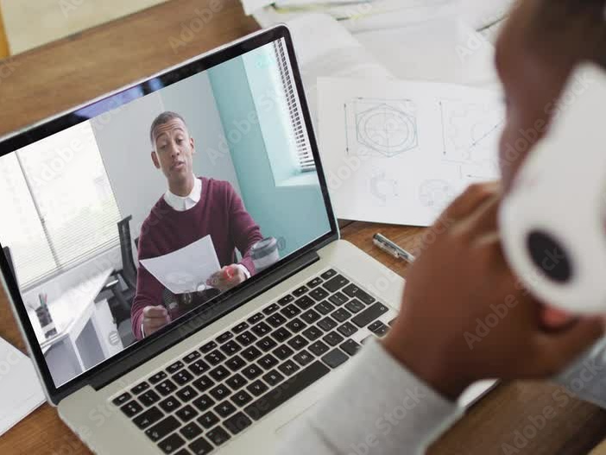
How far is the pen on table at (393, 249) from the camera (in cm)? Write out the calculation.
Opposite edges: (372, 235), (412, 262)
Physical size ≈ 4.9 cm
Size in the image = sqrt((412 - 372)^2 + (262 - 235)^2) = 48 px
Focal length ≈ 790 px
Distance from the camera = focal length * physical size / size in the image = 790 * 4.9 / 48 = 80.6 cm
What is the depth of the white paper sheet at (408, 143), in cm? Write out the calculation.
Opposite edges: (313, 125), (501, 125)
Physical size ≈ 21.5 cm
Size in the image = 501 - 313 = 188 px
Distance from the camera = focal length * physical size / size in the image = 790 * 21.5 / 188 = 90.3 cm
